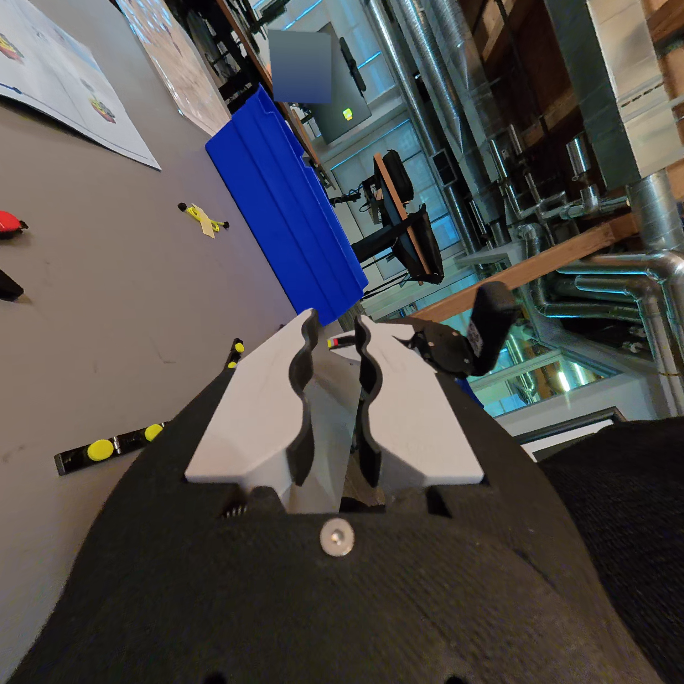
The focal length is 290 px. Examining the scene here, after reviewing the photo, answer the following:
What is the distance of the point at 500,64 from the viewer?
3.542 metres

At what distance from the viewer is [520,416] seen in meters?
2.780

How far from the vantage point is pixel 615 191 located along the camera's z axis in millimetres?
2405

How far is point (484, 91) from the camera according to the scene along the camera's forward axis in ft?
12.155

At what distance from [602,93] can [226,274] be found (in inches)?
114.67

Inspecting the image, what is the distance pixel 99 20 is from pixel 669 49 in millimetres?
3604

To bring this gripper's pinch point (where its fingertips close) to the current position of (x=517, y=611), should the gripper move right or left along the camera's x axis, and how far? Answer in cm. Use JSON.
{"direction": "right", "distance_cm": 2.6}

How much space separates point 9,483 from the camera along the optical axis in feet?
0.308

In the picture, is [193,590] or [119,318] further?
[119,318]

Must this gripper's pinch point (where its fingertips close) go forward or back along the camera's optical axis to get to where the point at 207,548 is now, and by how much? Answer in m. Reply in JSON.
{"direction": "back", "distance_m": 0.104}

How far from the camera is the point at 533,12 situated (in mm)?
2815

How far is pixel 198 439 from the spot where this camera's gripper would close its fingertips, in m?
0.097

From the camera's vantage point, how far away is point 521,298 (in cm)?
439.1

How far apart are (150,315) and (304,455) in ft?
0.514

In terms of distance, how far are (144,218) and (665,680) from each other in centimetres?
38.2

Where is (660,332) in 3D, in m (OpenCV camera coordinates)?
(2.406, -0.071, 2.169)

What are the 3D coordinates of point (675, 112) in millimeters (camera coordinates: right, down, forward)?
(2530, -1739, 2177)

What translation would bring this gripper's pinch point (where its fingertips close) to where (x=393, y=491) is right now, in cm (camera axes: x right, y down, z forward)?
(1.3, 5.3, -7.8)

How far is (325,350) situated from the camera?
0.473 m

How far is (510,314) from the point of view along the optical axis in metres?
0.261

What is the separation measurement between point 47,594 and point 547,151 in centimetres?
470.5

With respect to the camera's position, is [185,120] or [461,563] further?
[185,120]

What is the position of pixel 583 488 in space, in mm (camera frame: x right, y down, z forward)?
(192, 116, 228)

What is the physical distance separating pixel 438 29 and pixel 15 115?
543.6 centimetres

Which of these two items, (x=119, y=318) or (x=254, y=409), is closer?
(x=254, y=409)

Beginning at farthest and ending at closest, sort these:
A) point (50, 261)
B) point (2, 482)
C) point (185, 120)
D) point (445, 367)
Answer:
point (185, 120) → point (445, 367) → point (50, 261) → point (2, 482)

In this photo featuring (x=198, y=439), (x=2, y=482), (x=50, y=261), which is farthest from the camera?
(x=50, y=261)
